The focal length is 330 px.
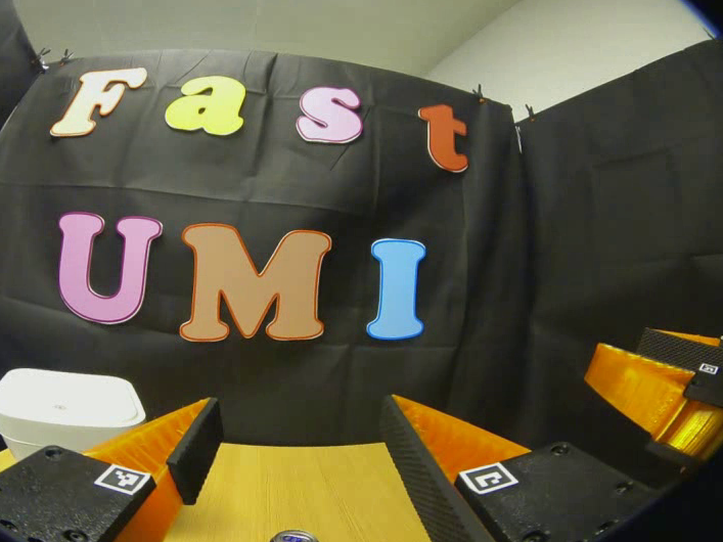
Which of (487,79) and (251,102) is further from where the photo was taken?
(487,79)

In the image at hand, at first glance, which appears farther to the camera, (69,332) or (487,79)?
(487,79)

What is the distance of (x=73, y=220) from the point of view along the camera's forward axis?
555mm

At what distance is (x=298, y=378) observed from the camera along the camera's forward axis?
0.710 meters

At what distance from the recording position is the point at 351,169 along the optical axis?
0.761 m

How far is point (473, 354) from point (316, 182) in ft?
2.098

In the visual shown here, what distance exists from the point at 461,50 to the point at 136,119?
1909mm

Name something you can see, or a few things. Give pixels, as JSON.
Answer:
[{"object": "white garbage bin", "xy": [65, 408]}]

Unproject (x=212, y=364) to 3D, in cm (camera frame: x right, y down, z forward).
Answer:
(-32.9, 25.0, 65.3)

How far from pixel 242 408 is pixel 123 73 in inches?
45.61

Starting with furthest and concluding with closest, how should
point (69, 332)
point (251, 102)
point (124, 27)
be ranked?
1. point (124, 27)
2. point (251, 102)
3. point (69, 332)

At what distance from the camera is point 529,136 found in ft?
2.865

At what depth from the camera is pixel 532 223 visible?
0.846 m

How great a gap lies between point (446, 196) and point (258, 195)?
1.603 ft

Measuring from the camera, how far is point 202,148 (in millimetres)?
676

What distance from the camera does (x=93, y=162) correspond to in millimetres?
577

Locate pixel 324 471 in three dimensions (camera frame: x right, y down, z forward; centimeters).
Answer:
(-5.9, 53.1, 61.4)

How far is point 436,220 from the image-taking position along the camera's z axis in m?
0.815
